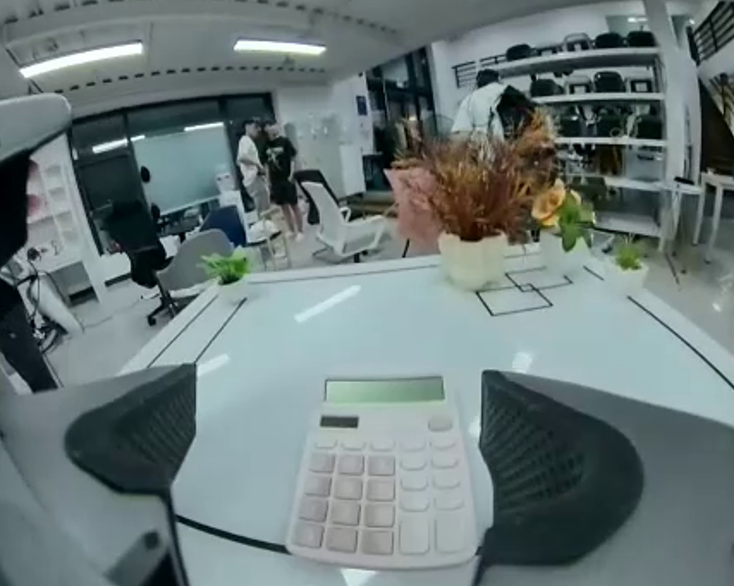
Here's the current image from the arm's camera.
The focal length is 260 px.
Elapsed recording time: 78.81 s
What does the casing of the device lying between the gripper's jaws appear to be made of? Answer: It appears to be made of plastic.
Does the camera see the spot seen at [299, 320] from a shorter distance than the point at [301, 445]? Answer: no
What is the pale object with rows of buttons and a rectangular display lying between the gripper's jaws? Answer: It is a calculator.
Would you say the calculator seen at [384, 488] sits under 13 in away from the camera? Answer: yes
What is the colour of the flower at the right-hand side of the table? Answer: Orange
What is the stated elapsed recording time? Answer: 78.81 s
